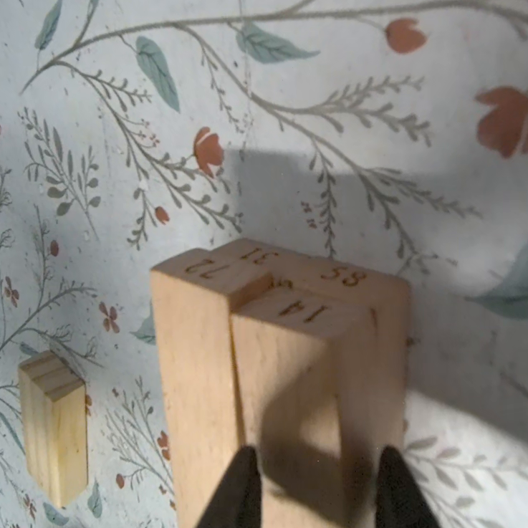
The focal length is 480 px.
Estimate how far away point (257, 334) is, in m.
0.091
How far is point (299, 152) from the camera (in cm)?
11.2
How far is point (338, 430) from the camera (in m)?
0.085
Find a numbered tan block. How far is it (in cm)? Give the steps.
Location: (49, 385)
Endpoints: (48, 351), (62, 506)
Size in pixels = √((62 − 48)² + (506 − 351)²) = 156 px
Physical size ≈ 6.6 cm
Depth = focal length × physical size ÷ size in pixels = 480 × 6.6 ÷ 156 = 20.3 cm
